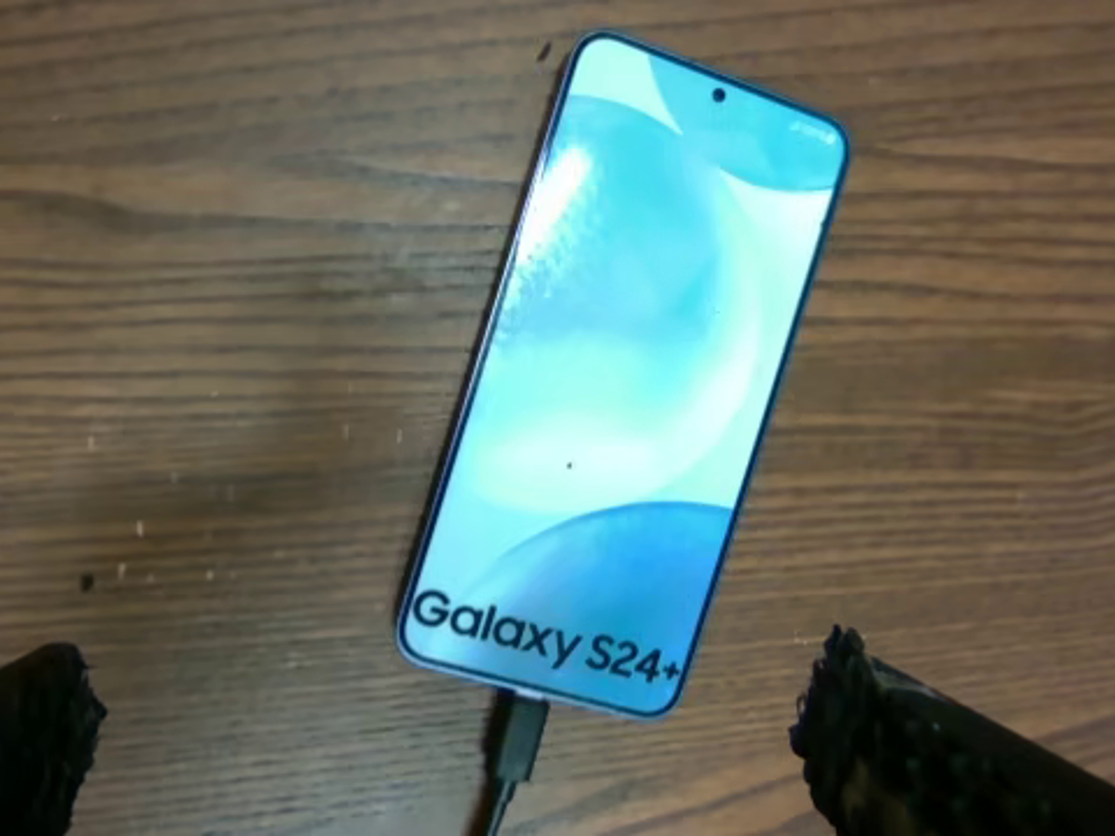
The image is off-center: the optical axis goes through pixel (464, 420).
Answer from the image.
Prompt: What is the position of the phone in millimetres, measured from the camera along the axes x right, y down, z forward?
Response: (42, -9, 182)

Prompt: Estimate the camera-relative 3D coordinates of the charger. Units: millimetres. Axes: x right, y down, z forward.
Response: (13, 82, 187)

